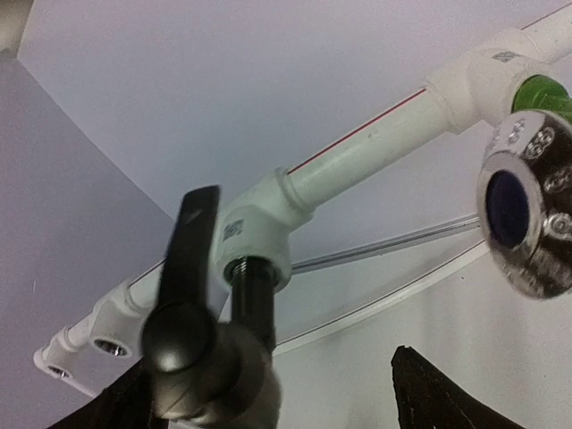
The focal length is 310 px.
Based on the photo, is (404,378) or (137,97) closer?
(404,378)

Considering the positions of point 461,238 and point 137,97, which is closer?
point 461,238

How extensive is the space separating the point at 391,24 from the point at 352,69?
0.09m

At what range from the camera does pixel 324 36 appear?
1.288 feet

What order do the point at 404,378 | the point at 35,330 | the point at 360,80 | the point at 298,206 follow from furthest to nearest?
the point at 35,330
the point at 360,80
the point at 298,206
the point at 404,378

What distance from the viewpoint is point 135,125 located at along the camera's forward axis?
61.5cm

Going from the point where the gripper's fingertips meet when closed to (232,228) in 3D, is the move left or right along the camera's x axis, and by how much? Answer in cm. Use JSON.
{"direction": "left", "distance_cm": 2.5}

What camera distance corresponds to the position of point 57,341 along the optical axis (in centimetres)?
27.1

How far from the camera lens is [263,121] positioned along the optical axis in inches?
20.81

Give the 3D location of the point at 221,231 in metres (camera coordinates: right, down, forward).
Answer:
(-0.029, 0.008, 0.149)

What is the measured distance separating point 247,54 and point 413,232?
1.545 ft

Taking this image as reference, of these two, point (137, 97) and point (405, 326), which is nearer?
point (405, 326)

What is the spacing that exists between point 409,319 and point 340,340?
0.447ft

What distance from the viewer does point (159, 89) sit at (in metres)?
0.54

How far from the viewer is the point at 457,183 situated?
0.50m

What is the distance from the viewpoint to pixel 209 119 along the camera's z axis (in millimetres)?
557

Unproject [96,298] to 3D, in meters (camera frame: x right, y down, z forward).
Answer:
(-0.421, 0.191, 0.606)

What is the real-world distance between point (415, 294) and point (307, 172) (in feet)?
1.44

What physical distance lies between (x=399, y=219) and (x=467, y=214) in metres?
0.14

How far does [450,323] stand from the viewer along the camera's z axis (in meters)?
0.41

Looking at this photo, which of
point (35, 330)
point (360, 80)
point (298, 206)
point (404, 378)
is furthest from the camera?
point (35, 330)

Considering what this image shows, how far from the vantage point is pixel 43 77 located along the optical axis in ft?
1.87

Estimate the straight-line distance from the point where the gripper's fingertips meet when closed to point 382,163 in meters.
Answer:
0.10

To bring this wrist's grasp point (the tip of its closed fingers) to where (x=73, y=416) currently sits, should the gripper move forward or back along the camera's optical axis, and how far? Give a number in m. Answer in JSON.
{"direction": "back", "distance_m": 0.043}

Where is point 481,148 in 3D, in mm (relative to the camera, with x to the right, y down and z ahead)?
(341, -112, 436)

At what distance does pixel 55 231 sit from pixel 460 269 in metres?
0.82

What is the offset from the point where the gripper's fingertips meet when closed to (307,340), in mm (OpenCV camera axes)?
(54, 198, 482)
